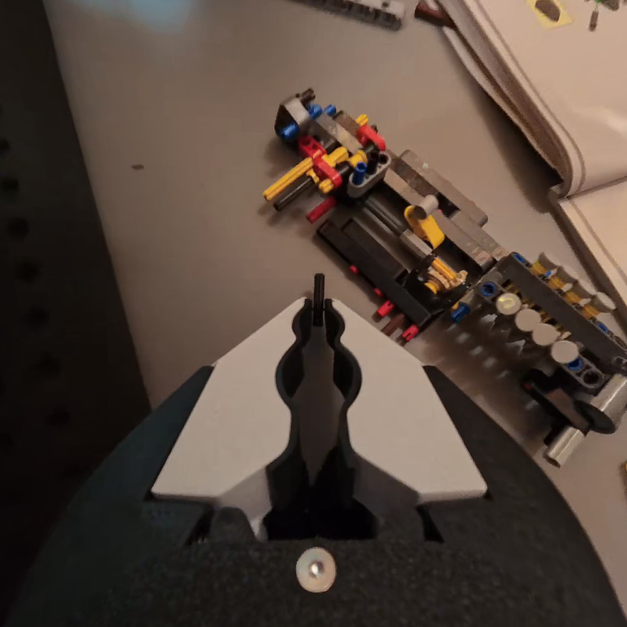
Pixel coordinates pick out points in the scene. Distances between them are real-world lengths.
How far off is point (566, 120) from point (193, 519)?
224 mm

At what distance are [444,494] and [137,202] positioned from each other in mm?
190

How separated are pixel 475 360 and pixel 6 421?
19.9cm

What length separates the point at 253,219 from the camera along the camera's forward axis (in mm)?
177

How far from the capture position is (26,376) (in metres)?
0.138

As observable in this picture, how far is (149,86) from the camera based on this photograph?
200mm

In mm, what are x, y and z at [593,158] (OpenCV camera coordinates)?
(132, -72, 161)

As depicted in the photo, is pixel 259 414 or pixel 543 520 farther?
pixel 259 414

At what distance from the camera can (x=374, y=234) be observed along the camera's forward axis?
0.172 m

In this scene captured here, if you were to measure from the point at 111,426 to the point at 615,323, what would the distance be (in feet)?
0.753

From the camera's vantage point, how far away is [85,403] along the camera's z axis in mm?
136

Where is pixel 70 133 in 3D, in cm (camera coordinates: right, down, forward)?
(-12.3, -9.0, 18.2)

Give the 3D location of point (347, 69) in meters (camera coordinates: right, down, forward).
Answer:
(0.019, -0.135, 0.199)

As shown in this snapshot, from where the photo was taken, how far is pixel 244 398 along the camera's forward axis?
8.4 centimetres

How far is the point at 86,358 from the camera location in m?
0.142

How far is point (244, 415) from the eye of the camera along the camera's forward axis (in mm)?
79

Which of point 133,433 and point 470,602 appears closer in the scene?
point 470,602

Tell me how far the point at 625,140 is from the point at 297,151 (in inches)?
6.33

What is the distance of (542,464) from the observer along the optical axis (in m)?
0.141

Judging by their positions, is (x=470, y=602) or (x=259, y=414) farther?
(x=259, y=414)

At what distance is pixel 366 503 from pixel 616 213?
190 mm
